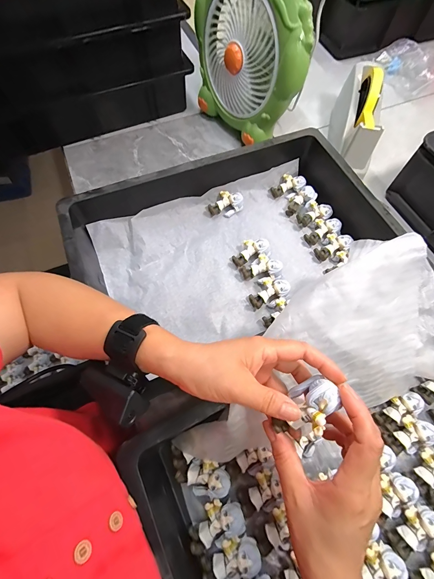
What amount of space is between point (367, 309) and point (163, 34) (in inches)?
21.84

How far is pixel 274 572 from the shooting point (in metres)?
0.29

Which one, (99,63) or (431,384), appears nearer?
(431,384)

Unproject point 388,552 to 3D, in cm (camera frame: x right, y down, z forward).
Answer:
(18.6, 28.5, 29.2)

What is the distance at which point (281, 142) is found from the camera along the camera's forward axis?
0.44 m

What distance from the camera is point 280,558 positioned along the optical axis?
299 mm

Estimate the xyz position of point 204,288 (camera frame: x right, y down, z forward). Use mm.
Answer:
(-20, -1, 417)

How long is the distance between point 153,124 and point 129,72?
102 millimetres

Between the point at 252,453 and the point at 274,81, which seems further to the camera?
the point at 274,81

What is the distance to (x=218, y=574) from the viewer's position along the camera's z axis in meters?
0.28

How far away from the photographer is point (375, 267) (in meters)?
0.26

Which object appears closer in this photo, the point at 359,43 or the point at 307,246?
the point at 307,246

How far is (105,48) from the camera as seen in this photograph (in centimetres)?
45.7

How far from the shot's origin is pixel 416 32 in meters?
0.66

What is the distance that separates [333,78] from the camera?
0.65m

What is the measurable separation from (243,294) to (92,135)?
0.52m

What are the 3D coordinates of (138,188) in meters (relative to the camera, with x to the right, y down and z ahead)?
(-0.120, -0.153, 0.405)

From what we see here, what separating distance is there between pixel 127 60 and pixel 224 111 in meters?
0.20

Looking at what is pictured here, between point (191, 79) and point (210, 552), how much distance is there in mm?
762

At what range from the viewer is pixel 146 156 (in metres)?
0.55

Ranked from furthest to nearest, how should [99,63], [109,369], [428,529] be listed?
[99,63] > [428,529] > [109,369]

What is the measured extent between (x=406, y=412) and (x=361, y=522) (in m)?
0.21

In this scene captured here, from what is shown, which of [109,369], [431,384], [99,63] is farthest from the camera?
[99,63]
